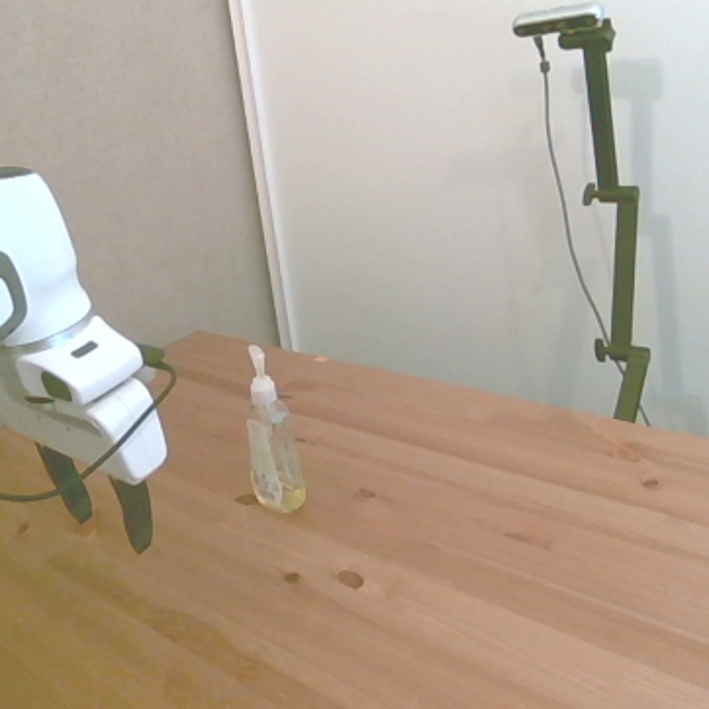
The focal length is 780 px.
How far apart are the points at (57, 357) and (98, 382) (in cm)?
4.3
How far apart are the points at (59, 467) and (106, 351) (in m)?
0.172
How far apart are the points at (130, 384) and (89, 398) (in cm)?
3.8
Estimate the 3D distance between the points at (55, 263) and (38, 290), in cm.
2.5
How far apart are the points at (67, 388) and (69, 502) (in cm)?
19.7
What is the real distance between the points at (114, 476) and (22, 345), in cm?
13.7
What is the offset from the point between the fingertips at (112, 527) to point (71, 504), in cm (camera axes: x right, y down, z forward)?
-4.1, -1.8, 1.1
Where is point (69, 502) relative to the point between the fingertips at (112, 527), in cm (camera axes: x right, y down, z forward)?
-4.4, -2.0, 1.2
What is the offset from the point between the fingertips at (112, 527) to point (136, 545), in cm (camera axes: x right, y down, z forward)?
3.1, 0.1, -4.0
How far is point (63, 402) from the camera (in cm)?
61.2
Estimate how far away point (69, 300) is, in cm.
61.9
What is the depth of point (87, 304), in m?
0.638
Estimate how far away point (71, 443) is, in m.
0.657
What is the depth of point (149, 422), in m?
0.616
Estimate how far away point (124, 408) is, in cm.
60.2
